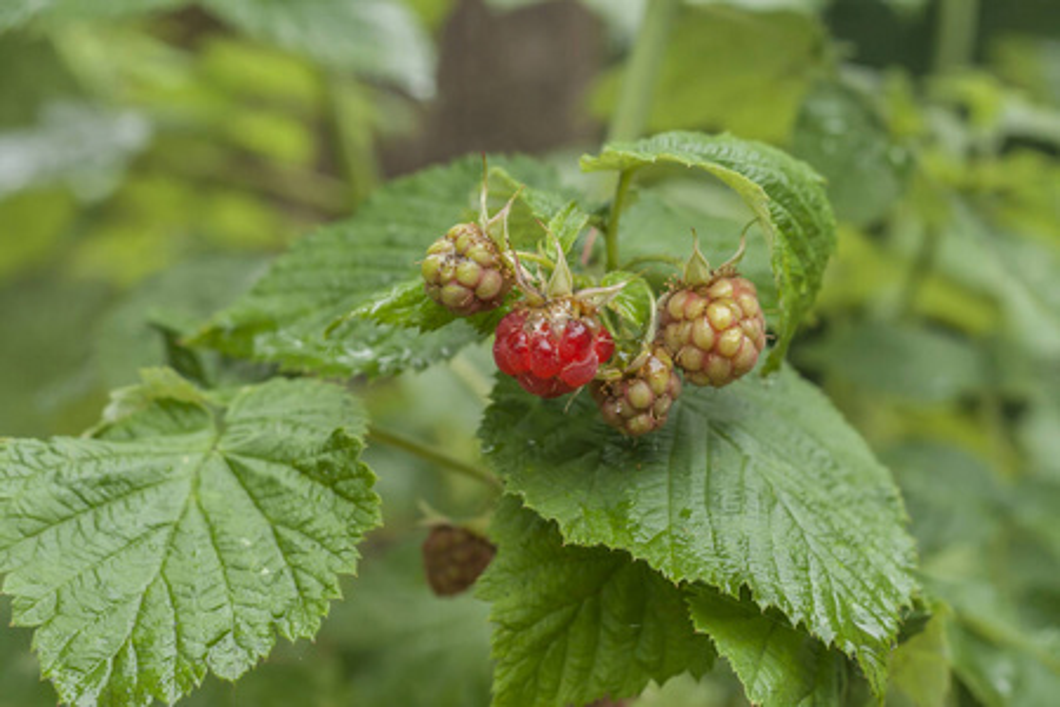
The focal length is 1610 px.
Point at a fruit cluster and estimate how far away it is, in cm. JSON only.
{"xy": [583, 338], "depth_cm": 20.4}
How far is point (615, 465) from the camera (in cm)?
22.8
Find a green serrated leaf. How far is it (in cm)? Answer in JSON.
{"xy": [726, 498], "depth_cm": 22.4}
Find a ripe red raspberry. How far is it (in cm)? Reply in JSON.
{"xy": [552, 347], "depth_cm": 20.2}
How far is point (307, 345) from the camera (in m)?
0.258
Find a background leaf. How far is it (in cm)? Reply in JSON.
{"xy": [356, 281], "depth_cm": 26.4}
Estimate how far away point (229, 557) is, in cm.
22.4
